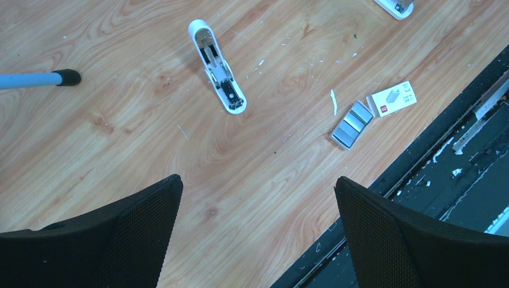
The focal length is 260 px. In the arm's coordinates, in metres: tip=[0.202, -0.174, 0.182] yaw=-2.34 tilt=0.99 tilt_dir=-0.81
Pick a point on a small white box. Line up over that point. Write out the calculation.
Small white box: at (395, 98)
Where the gripper would land: (249, 177)
Offset right in the picture ≈ 0.181 m
Offset up in the picture ≈ 0.102 m
Picture right, in the arm's axes = (cos(yaw), sin(yaw)) = (cos(-2.34), sin(-2.34)) = (-0.696, -0.718)
Picture up, in the arm's axes = (-sin(yaw), cos(yaw)) = (0.718, -0.696)
Move = offset right * picture right + offset up * picture up = 0.181 * (-0.696, -0.718) + 0.102 * (0.718, -0.696) = (-0.053, -0.201) m
Target = tip + move = (0.202, -0.174) + (-0.053, -0.201) = (0.149, -0.375) m
Distance to move = sqrt((-0.053)^2 + (-0.201)^2) = 0.208 m
Lined up already (within 0.02 m)? 0.208 >= 0.02, so no
